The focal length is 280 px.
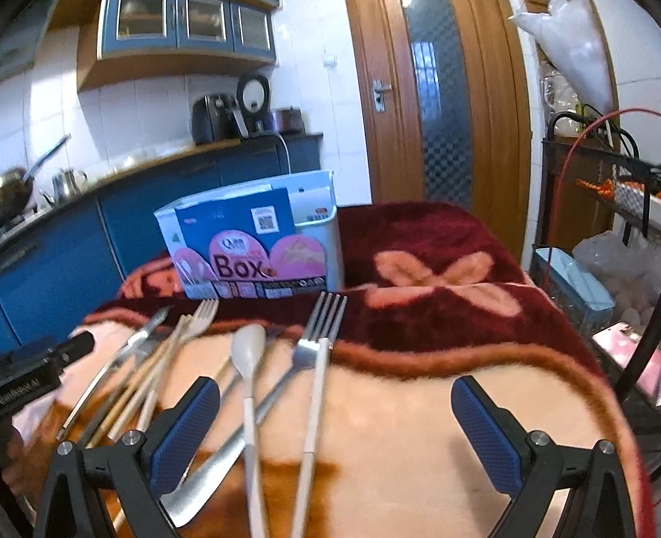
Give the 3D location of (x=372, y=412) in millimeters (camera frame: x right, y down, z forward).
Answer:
(23, 80, 141)

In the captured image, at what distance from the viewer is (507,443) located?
0.187ft

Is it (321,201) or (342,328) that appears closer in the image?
(342,328)

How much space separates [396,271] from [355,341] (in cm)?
13.4

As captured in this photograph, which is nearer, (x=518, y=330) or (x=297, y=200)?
(x=518, y=330)

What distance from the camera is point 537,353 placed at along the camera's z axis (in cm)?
15.3

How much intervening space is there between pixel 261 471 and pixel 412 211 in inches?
17.64

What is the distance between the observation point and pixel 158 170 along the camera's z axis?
27.78 inches

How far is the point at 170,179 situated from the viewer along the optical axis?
0.752 meters

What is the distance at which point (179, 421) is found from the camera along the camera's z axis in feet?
0.225

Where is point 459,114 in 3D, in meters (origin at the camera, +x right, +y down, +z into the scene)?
(0.621, -0.770, 1.125)

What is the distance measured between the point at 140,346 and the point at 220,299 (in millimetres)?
99

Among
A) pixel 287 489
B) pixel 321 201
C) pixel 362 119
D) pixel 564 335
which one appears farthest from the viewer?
pixel 362 119

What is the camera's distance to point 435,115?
1.177m

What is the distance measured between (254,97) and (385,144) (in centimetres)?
80.3

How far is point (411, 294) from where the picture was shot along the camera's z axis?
0.242 m

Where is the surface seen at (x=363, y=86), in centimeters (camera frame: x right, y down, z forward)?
(16.5, -96.3, 124.3)

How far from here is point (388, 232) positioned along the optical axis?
0.391 m

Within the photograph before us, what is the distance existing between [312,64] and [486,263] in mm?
1573

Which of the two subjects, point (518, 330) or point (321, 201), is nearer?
point (518, 330)

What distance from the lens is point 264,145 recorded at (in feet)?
3.704

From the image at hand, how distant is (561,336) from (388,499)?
0.177m

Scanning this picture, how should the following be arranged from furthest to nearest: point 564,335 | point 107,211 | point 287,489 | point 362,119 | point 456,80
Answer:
point 362,119, point 456,80, point 107,211, point 564,335, point 287,489
